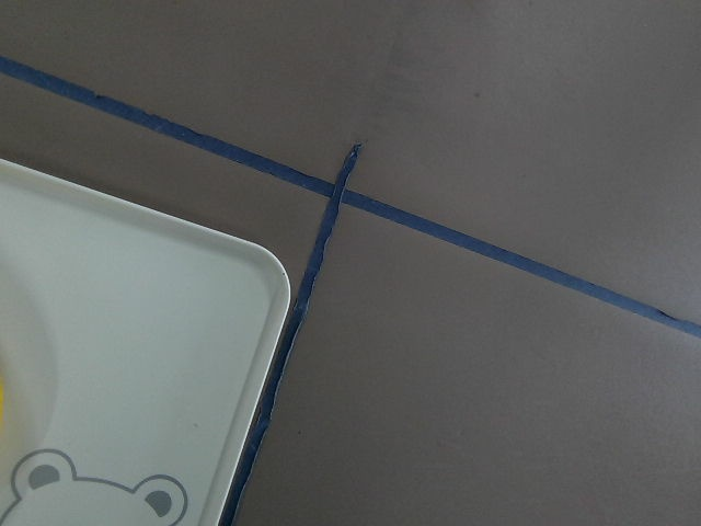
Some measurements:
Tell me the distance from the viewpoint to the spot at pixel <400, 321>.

Roughly 36.7 cm from the viewpoint.

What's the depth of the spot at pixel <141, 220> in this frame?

About 32.2 cm.

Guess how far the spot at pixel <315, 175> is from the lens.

Roughly 35.6 cm.

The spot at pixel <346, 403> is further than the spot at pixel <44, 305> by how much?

4.7 cm more distance.

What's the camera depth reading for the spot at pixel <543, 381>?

The camera is 39.4 cm from the spot at pixel <543, 381>.

